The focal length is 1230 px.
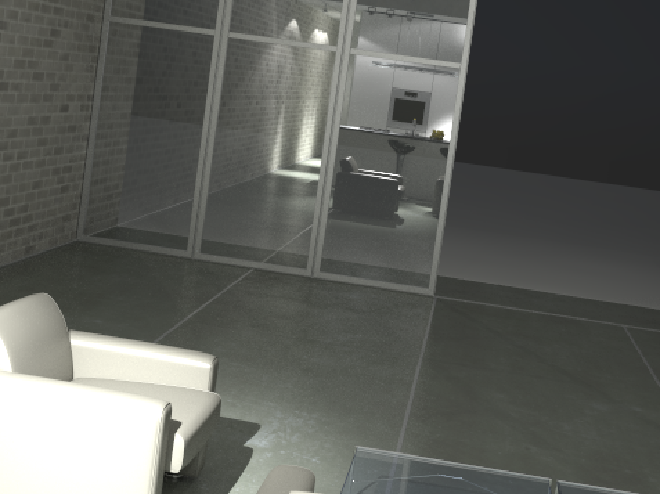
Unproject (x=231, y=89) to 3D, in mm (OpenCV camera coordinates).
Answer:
(-864, -1387, 10728)

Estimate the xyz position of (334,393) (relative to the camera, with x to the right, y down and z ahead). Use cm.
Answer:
(2, 83, 701)

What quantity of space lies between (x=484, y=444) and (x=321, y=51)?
5.06 m

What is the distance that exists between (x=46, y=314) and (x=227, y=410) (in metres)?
1.61

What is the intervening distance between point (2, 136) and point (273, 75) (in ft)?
8.67

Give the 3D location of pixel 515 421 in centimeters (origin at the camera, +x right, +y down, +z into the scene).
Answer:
(104, 98, 695)

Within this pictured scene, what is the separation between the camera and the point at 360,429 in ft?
20.9

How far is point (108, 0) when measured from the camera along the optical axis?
10750 millimetres

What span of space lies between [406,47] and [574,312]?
2783 millimetres

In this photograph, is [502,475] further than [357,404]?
No

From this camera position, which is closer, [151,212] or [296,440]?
[296,440]

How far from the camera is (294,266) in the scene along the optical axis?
35.6ft

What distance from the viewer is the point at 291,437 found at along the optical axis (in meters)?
6.07

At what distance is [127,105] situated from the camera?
10859 mm

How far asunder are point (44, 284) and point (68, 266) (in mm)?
841

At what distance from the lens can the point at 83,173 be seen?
432 inches

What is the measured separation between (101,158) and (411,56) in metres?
2.91

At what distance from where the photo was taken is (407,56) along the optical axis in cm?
1050

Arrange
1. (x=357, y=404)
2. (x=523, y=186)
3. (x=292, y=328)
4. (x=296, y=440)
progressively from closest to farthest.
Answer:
(x=296, y=440) < (x=357, y=404) < (x=292, y=328) < (x=523, y=186)

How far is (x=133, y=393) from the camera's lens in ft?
14.7

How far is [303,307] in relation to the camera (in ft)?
30.8

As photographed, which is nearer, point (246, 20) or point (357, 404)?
point (357, 404)

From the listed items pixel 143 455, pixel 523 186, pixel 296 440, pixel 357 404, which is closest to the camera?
pixel 143 455
